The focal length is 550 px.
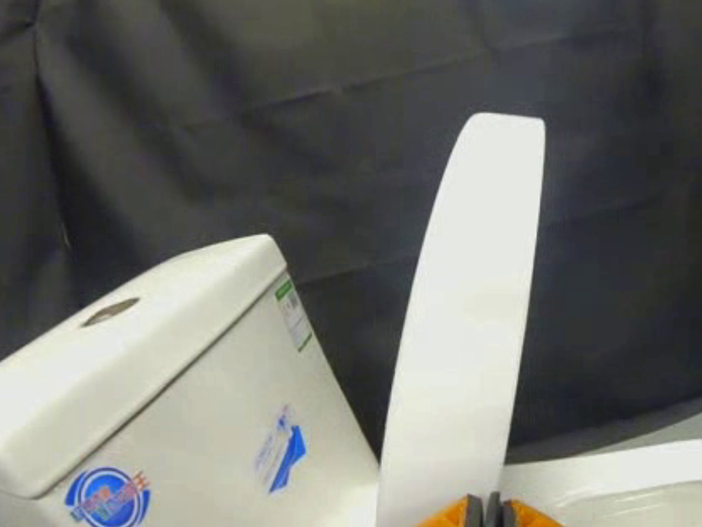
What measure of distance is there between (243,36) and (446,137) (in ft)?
1.616

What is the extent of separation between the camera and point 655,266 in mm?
1053

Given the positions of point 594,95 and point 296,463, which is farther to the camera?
point 594,95

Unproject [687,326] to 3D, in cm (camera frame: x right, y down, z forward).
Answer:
(74.7, 16.6, 106.8)

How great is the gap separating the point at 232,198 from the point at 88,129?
36.4 centimetres

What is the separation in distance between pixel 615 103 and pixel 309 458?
0.991 m

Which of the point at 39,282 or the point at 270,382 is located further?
the point at 39,282

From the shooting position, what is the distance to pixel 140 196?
1.065 m

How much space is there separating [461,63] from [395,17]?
17.9 centimetres

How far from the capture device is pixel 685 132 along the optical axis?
1.004 metres

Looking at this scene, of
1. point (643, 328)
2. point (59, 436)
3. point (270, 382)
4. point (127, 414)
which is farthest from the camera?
point (643, 328)

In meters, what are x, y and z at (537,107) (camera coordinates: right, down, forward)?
(0.363, -0.368, 1.034)

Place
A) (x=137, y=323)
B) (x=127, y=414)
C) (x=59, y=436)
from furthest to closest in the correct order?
(x=137, y=323), (x=127, y=414), (x=59, y=436)

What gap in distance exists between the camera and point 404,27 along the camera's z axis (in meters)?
1.039

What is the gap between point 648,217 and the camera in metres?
1.040

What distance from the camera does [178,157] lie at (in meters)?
1.082

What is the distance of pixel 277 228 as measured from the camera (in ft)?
3.620

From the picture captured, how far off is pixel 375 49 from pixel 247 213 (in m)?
0.452

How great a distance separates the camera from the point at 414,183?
107.7 centimetres

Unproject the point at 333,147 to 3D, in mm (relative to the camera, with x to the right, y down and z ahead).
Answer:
(-42, -260, 1077)

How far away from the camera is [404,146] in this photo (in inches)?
42.08

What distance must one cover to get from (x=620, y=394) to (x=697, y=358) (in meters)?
0.217

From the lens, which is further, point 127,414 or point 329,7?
point 329,7
